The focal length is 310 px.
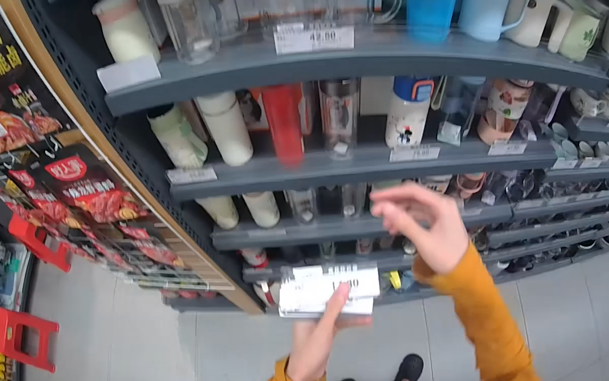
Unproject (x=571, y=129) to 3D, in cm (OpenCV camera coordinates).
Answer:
(60.6, -14.6, 50.5)

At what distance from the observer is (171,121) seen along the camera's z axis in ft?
1.663

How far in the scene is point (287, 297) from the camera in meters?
0.329

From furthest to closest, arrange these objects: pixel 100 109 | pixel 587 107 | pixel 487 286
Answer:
pixel 587 107 → pixel 100 109 → pixel 487 286

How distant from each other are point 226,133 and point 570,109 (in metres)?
0.774

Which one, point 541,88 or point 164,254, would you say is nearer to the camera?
point 541,88

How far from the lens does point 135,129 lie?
0.482 m

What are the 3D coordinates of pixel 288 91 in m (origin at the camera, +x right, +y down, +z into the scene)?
(-0.026, -0.161, 0.490)

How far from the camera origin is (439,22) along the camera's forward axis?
1.163 ft

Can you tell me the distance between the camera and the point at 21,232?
1.375m

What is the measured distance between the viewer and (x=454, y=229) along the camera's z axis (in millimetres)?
293

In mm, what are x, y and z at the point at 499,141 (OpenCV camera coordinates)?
(403, -105, 551)

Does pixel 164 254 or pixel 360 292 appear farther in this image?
pixel 164 254

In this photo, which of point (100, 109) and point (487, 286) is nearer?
point (487, 286)

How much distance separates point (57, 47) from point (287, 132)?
41.3cm

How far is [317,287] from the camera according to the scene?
334 mm

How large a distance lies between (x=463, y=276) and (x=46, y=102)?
1.847 ft

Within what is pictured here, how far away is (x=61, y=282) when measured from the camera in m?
1.716

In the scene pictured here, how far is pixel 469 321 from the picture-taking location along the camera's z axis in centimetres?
33.2

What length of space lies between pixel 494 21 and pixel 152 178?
67.1 cm

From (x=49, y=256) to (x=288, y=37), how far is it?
91.06 inches

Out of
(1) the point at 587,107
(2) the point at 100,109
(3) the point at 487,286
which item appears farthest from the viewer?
(1) the point at 587,107

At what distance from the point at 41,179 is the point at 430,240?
0.629 m
